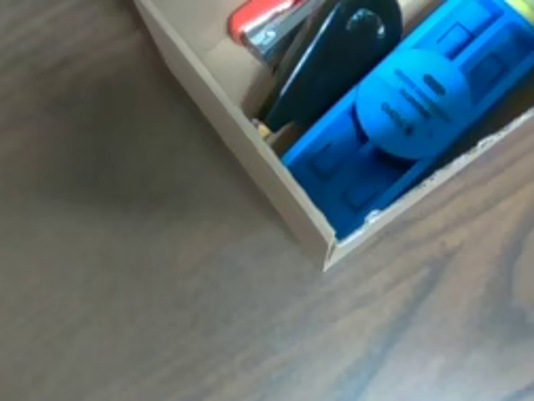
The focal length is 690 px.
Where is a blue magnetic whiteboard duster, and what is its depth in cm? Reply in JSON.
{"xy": [399, 119], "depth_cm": 32.0}
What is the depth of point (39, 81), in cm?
37.1
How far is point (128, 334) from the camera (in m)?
0.344
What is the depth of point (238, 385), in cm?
33.5
